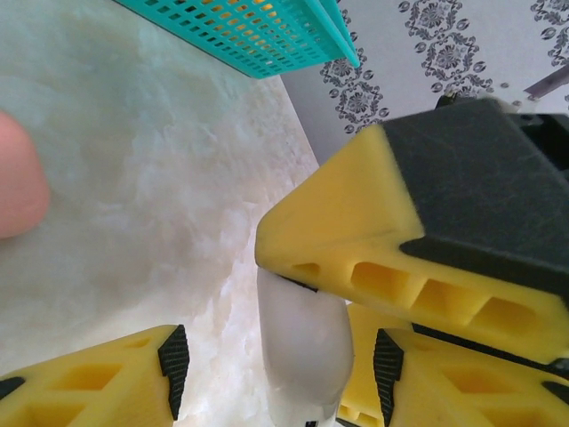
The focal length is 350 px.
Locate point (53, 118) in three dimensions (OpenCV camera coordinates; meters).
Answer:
(-0.100, -0.043, 0.154)

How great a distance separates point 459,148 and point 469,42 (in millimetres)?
488

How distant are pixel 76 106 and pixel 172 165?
62mm

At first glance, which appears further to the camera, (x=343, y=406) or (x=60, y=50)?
(x=60, y=50)

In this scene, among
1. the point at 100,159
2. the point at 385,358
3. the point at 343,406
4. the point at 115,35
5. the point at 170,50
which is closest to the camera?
the point at 385,358

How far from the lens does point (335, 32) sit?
26.9 cm

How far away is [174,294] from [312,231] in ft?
0.417

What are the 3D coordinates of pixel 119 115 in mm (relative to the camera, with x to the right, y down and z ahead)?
(-87, -55, 189)

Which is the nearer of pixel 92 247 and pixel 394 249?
pixel 394 249

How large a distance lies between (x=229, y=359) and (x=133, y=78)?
175 mm

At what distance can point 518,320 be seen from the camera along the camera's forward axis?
65 mm

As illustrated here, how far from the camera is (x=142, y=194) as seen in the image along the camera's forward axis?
184 millimetres

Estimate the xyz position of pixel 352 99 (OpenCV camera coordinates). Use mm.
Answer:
(111, -176, 526)

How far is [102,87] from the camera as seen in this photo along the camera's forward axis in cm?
18.5

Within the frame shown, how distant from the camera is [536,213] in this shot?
0.060m

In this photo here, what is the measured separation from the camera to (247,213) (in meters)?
0.271

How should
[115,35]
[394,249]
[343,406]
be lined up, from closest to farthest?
1. [394,249]
2. [343,406]
3. [115,35]

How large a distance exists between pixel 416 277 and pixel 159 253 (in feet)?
0.472

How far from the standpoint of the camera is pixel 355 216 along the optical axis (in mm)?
67

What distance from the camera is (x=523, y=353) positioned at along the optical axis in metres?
0.066

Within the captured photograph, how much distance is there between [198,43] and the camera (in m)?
0.280

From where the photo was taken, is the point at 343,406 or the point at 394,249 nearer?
the point at 394,249

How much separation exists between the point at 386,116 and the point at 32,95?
0.461 meters
